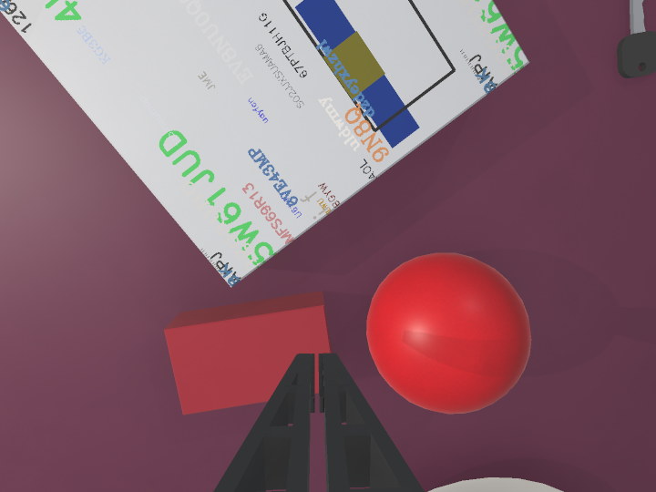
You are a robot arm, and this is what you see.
Input: Camera-to-spot at column 382, row 310 range?
Output: 15.6 centimetres.
Input: I'm wondering how far the spot at column 342, row 88 is from the block at column 243, row 349.
Output: 11.7 centimetres.
Input: Looking at this photo, would you say the spot at column 450, row 201 is nearer to the camera than the ball at column 448, row 333?
Output: Nope.
Input: Tell me whether the block at column 243, row 349 is closer to the camera than the spot at column 254, row 170.
Output: Nope.
